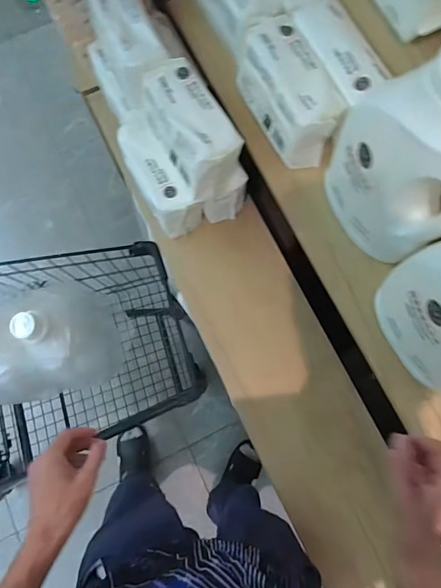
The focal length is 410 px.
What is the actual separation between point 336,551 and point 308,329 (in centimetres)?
35.1

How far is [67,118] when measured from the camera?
165.3cm

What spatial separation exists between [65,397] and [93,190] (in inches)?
34.43

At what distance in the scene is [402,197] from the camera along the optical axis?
0.476 metres

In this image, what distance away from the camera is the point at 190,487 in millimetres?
1298

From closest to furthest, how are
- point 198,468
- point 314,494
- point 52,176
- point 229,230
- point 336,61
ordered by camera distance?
point 336,61
point 314,494
point 229,230
point 198,468
point 52,176

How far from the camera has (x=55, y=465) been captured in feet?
1.491

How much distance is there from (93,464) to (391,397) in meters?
0.409

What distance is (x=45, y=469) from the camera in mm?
454

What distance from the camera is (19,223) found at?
5.080 feet

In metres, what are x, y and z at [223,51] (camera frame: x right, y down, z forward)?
(0.005, -0.419, 0.704)

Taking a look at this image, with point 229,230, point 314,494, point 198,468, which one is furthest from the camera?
point 198,468

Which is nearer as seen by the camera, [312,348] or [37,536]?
[37,536]

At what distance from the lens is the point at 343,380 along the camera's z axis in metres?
0.693

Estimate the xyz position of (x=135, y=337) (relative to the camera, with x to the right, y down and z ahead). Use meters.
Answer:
(-0.209, 0.107, 1.003)

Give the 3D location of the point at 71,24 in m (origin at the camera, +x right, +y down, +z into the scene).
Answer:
(-0.265, -0.479, 0.723)

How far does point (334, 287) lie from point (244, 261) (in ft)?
0.638

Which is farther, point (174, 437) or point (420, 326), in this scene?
point (174, 437)

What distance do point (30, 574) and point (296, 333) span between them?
49.4 cm

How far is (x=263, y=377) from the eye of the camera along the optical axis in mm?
700

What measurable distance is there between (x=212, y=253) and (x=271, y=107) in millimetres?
266

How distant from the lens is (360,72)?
573 millimetres

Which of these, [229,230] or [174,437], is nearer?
[229,230]
